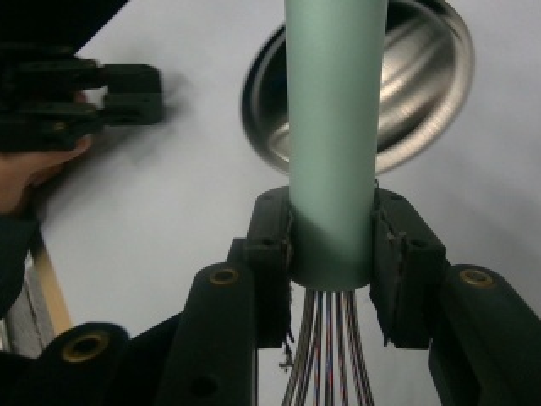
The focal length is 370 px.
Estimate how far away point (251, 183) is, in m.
0.233
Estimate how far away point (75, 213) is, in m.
0.291
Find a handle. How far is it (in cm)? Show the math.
Position in the image: (332, 153)
Opposite edges: (289, 145), (376, 145)
Span in pixels = 376 − 289 = 87 px
Physical span ≈ 2.1 cm
Distance = focal length × physical span ÷ span in pixels = 370 × 2.1 ÷ 87 = 8.9 cm
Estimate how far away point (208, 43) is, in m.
0.301
